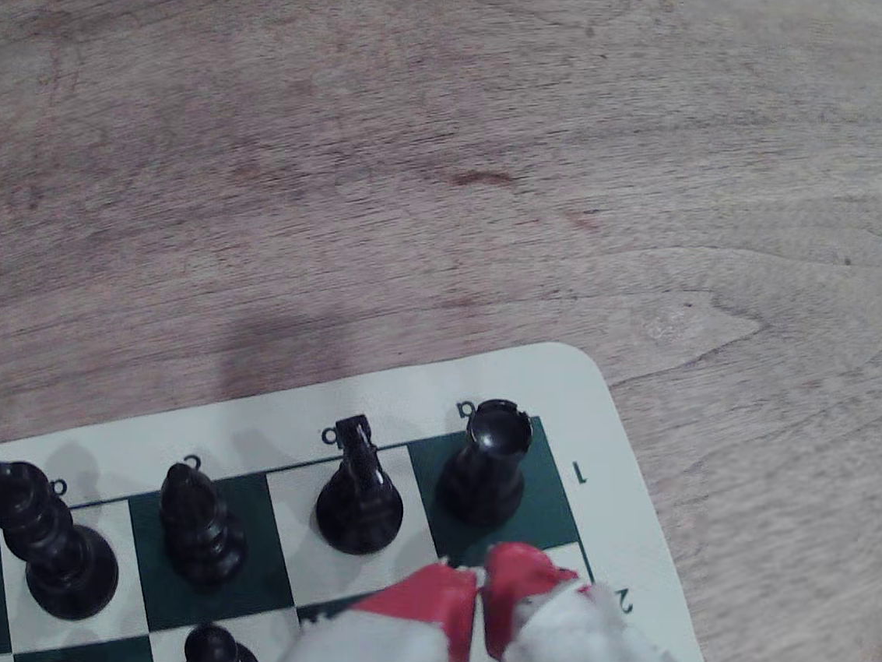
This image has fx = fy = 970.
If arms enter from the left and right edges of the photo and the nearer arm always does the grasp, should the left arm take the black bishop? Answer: yes
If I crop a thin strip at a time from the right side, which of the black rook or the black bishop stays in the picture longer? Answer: the black bishop
